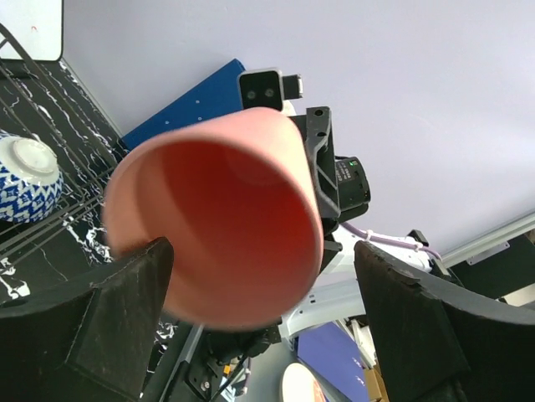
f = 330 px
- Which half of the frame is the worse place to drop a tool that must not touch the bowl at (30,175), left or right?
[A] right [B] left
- [B] left
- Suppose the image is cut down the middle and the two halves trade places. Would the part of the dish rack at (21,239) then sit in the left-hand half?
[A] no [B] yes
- [A] no
